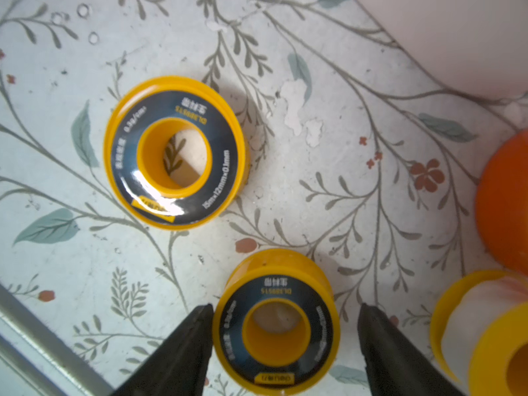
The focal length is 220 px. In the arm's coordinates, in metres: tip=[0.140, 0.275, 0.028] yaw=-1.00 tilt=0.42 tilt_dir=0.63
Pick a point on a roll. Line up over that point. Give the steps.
Roll: pixel (276, 318)
Where the gripper would land: (287, 301)
Error right in the picture: about -0.005 m
Error up in the picture: about -0.008 m
Picture right, in the arm's axes = (cos(yaw), sin(yaw)) = (cos(-1.00), sin(-1.00)) = (0.540, -0.841)
Picture up, in the arm's axes = (-sin(yaw), cos(yaw)) = (0.841, 0.540)
Move = error right * picture right + error up * picture up = -0.005 * (0.540, -0.841) + (-0.008) * (0.841, 0.540) = (-0.009, 0.000) m
New position = tip + move = (0.140, 0.275) + (-0.009, 0.000) = (0.131, 0.275) m
Length of the move = sqrt((-0.009)^2 + 0.000^2) = 0.009 m
Lined up to begin with (within 0.02 m)? 0.009 < 0.02, so yes
